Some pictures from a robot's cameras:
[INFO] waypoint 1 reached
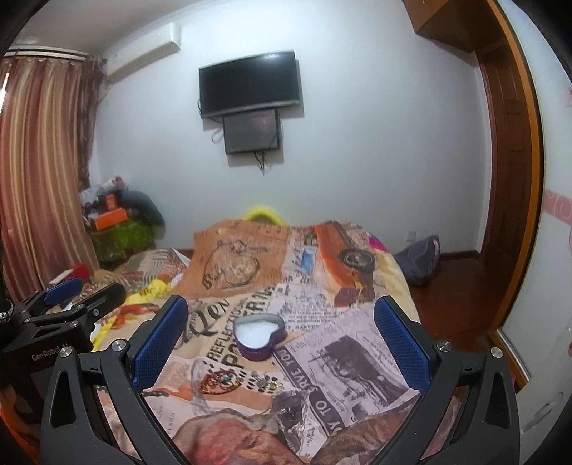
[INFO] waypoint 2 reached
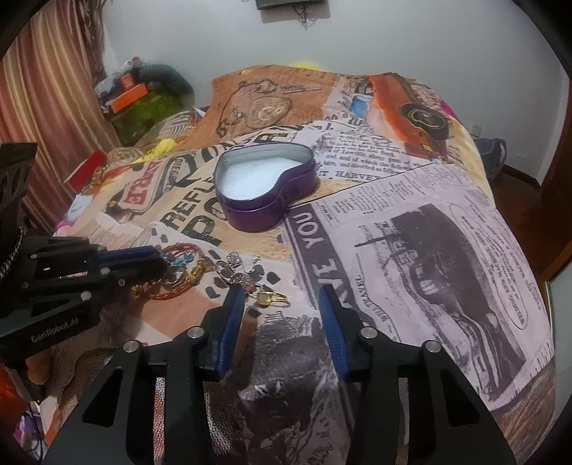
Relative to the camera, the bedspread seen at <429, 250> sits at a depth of 0.14 m.
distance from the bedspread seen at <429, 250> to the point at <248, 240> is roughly 0.15 m
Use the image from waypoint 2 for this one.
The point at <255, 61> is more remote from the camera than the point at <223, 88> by 0.55 m.
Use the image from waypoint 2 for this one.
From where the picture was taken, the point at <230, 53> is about 1.10 m away.
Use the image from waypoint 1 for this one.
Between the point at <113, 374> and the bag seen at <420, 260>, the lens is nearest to the point at <113, 374>.
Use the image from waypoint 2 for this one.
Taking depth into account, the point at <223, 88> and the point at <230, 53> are 0.95 m apart.
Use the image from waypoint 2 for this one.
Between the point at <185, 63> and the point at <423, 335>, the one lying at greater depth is the point at <185, 63>.
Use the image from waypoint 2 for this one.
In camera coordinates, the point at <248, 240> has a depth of 0.18 m.
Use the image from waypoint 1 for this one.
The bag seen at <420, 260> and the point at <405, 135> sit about 0.93 m from each other.
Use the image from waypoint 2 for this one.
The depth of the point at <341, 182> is 0.21 m.
